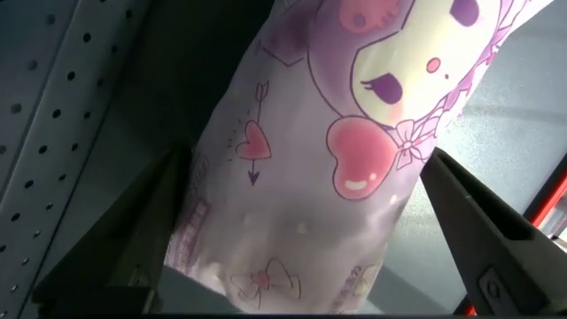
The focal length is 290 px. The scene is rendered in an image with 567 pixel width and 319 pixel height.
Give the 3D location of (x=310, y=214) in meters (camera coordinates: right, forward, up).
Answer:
(0.008, 0.094, -0.016)

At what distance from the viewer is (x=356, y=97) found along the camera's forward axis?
0.281ft

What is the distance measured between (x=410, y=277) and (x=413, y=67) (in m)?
0.167

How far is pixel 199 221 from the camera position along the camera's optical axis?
10.6 cm

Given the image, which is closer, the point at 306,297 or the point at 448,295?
the point at 306,297

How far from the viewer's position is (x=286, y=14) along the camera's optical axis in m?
0.091

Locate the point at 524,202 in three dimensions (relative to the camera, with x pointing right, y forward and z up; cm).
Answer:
(15.1, 18.4, -2.3)

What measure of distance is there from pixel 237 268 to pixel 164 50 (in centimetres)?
17.6

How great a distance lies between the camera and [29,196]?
7.85 inches

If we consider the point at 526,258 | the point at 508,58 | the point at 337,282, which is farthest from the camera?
the point at 508,58

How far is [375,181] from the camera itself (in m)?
0.089

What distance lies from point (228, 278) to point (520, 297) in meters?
0.087

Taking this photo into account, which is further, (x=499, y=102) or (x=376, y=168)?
(x=499, y=102)

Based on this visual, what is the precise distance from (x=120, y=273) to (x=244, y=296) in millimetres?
49

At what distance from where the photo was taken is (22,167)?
185 mm

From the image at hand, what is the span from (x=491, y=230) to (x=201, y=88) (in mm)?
194

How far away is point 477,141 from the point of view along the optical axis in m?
0.184

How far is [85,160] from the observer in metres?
0.225

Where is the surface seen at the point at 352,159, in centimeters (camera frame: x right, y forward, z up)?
(2.0, 8.9, 0.2)

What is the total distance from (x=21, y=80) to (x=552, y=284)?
0.787 ft

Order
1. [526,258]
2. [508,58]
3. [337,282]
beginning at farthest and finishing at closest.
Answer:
[508,58] > [337,282] > [526,258]

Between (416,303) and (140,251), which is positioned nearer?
(140,251)

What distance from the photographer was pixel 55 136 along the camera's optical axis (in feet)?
0.636
